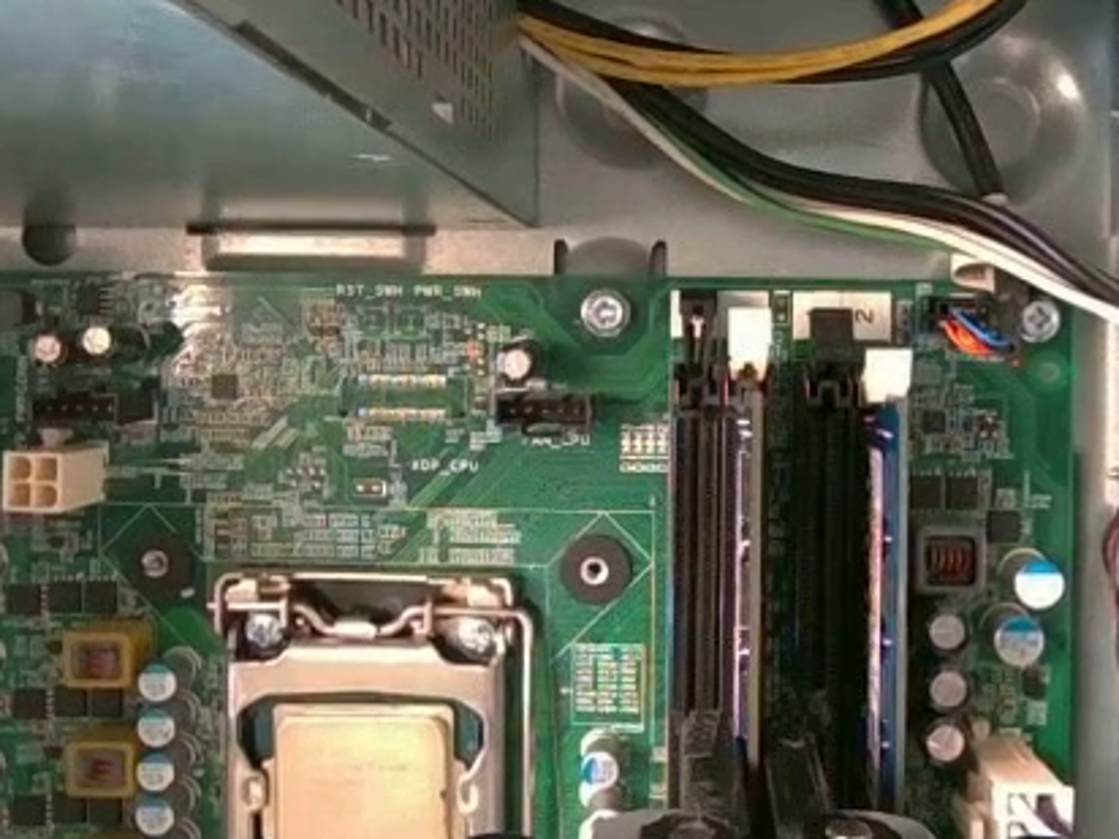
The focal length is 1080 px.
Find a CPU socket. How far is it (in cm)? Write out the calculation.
Position in the image: (378, 691)
Edges: (227, 758), (531, 745)
Size in pixels = sqrt((531 - 227)**2 + (758 - 745)**2) = 304 px
Physical size ~ 5.0 cm
Depth = focal length * physical size / size in pixels = 1080 * 5.0 / 304 = 17.8 cm
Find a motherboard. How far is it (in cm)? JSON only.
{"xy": [240, 593], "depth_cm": 17.9}
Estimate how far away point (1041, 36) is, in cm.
19.1
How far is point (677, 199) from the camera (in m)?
0.190
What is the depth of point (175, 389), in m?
0.182
